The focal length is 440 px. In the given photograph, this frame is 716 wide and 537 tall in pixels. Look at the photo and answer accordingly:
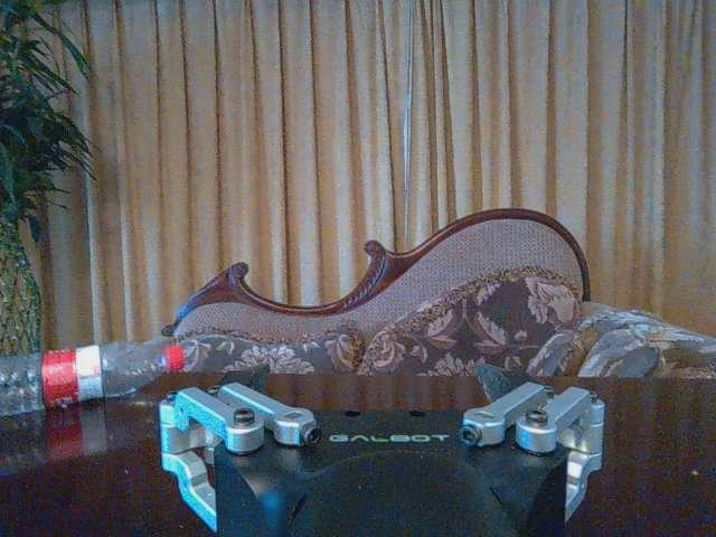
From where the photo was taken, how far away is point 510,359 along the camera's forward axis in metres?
1.375

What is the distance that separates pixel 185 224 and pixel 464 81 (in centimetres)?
163.8

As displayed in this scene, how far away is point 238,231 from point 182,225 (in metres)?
0.326

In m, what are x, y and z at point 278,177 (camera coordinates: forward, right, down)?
(2.277, -0.392, -0.492)

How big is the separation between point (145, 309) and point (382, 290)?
1.458m

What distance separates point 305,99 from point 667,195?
6.018 ft

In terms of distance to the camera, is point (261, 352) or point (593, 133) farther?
point (593, 133)

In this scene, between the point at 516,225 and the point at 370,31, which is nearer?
the point at 516,225

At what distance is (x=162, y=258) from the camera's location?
2416 millimetres

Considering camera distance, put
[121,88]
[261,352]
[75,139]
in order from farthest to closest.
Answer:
[121,88], [75,139], [261,352]

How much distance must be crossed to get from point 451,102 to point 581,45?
0.663m

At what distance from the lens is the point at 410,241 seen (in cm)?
220.7

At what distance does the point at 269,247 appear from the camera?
2.322 meters

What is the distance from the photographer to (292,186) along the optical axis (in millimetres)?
2284

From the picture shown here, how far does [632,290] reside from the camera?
7.107 feet

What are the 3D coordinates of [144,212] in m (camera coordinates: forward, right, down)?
(2.396, -1.147, -0.329)

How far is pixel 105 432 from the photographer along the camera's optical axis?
41.7cm

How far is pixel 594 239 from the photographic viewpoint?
85.31 inches

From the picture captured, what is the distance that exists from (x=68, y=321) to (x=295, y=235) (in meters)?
1.412

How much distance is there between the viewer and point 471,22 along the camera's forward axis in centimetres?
215.6

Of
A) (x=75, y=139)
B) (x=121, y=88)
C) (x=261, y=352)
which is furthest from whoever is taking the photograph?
(x=121, y=88)

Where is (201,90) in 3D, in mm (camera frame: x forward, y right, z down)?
(2308, -803, -965)
